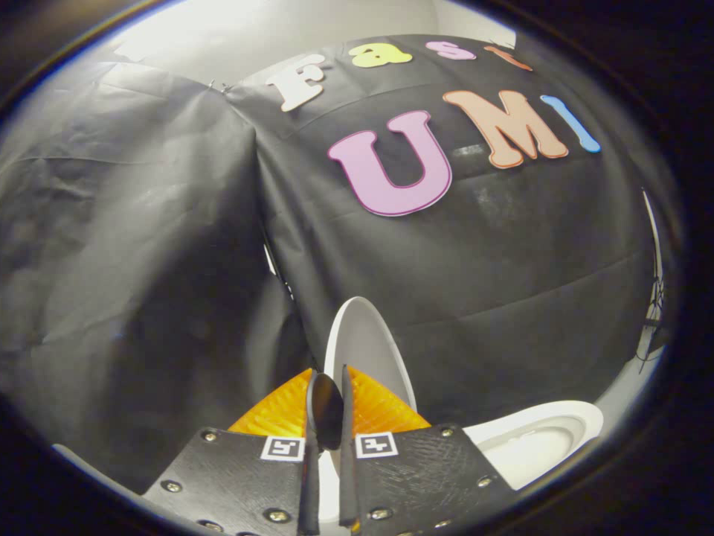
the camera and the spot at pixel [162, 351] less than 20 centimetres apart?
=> No
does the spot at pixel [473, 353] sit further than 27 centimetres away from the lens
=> Yes
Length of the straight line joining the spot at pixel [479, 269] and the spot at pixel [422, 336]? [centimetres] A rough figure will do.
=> 26
